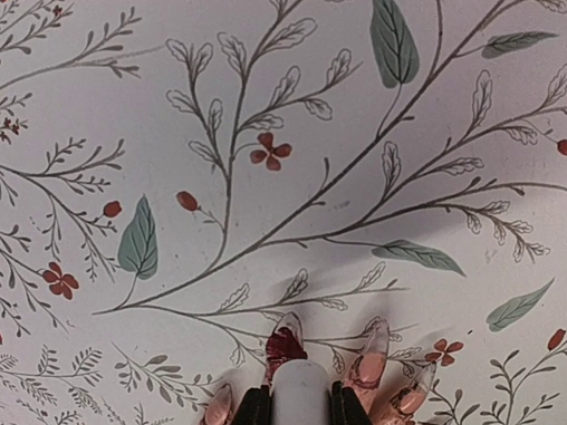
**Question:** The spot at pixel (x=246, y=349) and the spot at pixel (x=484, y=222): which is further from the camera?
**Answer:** Measured from the camera, the farther of the spot at pixel (x=246, y=349) and the spot at pixel (x=484, y=222) is the spot at pixel (x=246, y=349).

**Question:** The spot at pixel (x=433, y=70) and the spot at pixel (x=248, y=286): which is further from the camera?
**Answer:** Measured from the camera, the farther of the spot at pixel (x=433, y=70) and the spot at pixel (x=248, y=286) is the spot at pixel (x=248, y=286).

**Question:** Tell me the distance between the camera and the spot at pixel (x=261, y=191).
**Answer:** The camera sees the spot at pixel (x=261, y=191) at a depth of 12.2 cm.

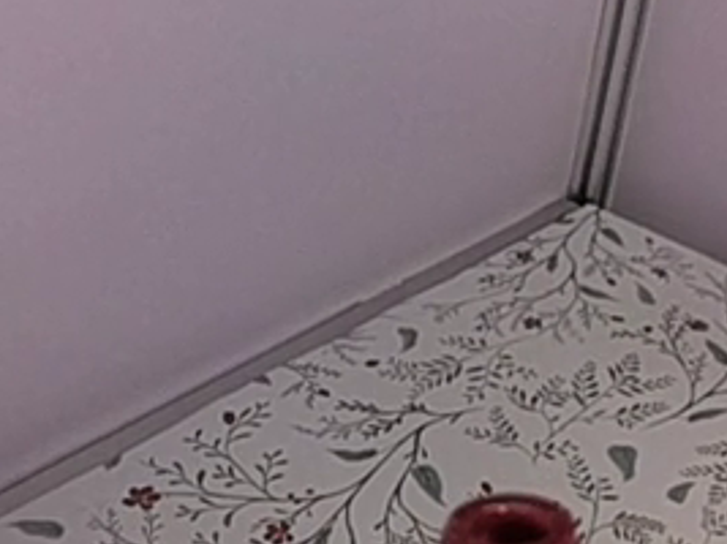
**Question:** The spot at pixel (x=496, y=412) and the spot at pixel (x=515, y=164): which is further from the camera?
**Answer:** Measured from the camera, the farther of the spot at pixel (x=496, y=412) and the spot at pixel (x=515, y=164) is the spot at pixel (x=515, y=164).

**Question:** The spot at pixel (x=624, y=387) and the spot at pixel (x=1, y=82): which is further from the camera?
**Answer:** Measured from the camera, the farther of the spot at pixel (x=624, y=387) and the spot at pixel (x=1, y=82) is the spot at pixel (x=624, y=387).

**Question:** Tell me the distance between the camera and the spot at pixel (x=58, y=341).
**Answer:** The camera sees the spot at pixel (x=58, y=341) at a depth of 48.9 cm.

